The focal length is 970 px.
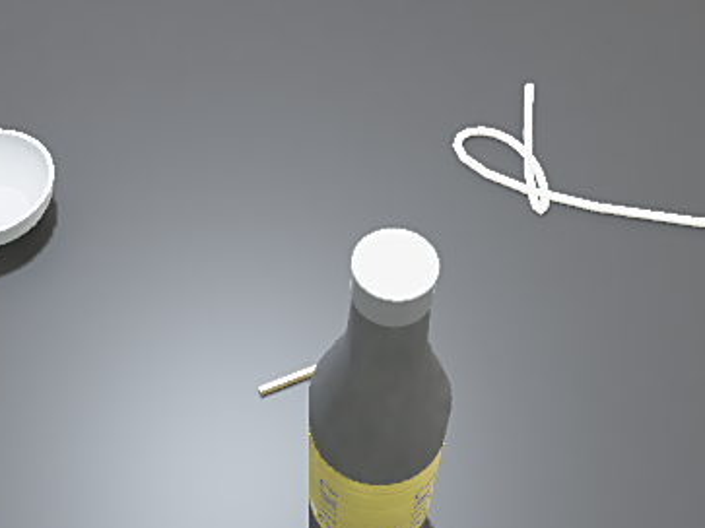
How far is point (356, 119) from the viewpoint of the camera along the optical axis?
0.696m

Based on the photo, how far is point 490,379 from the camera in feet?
1.891

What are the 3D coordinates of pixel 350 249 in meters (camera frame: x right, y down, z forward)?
(-0.001, -0.010, 0.628)

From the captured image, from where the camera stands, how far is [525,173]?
0.667 meters

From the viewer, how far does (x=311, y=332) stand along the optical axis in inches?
23.25

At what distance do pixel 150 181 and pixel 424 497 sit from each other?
31.0cm

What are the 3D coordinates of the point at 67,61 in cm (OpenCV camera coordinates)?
(-21.6, -15.3, 72.1)

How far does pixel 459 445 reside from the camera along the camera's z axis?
1.811ft

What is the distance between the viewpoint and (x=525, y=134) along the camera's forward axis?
2.250 feet

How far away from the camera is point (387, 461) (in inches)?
15.59

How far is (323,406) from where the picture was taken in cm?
39.8

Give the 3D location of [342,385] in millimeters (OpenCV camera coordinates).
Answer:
(-4, 47, 384)

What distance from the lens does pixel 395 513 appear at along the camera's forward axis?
1.450 ft
